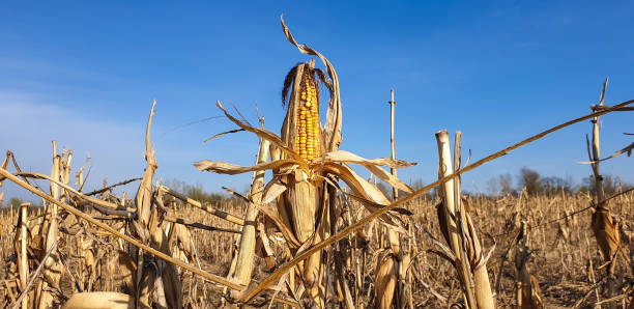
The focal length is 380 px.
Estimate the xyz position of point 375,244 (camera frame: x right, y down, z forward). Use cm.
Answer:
(110, 168, 715)

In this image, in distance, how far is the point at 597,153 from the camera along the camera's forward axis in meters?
2.27

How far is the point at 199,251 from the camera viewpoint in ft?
36.3

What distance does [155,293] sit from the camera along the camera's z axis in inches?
49.8

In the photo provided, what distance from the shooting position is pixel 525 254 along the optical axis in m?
2.31

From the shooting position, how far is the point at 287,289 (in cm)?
132

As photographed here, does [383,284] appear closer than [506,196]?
Yes

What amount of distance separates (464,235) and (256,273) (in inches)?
220

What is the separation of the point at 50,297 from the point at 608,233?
12.4ft

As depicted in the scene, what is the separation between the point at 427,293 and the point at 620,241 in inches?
132

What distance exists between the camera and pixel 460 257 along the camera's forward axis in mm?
1265

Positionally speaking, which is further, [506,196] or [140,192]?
[506,196]

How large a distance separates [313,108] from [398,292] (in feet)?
3.49

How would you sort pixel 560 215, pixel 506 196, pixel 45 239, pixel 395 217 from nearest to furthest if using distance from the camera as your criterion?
1. pixel 395 217
2. pixel 45 239
3. pixel 506 196
4. pixel 560 215

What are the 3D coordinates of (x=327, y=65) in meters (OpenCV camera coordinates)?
(0.05, -0.43, 1.84)

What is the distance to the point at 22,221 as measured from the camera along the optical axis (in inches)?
96.7

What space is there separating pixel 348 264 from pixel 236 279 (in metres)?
2.61

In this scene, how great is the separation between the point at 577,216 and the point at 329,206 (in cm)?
1605

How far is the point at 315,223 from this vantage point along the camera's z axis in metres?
1.55

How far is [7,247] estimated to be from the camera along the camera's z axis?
9797mm

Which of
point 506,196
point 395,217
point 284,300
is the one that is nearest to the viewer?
point 284,300

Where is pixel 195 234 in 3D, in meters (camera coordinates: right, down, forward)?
(-3.60, 2.37, 11.27)
